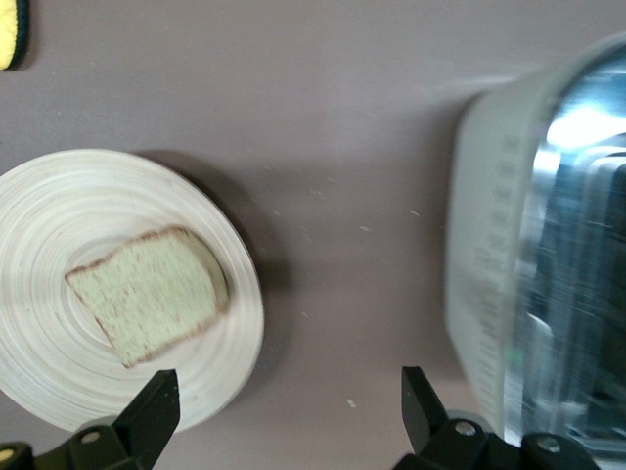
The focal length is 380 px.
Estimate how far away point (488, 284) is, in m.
0.216
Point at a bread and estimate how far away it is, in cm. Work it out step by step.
Position in the image: (157, 289)
Endpoints: (126, 242), (179, 341)
Apparent size = √((179 − 126)² + (341 − 242)²) = 112 px
Real size ≈ 11.1 cm
Depth = focal length × real size / apparent size = 380 × 11.1 / 112 = 37.7 cm
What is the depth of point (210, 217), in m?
0.341
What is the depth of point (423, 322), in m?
0.373
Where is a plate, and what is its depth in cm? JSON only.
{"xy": [72, 205], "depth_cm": 37.7}
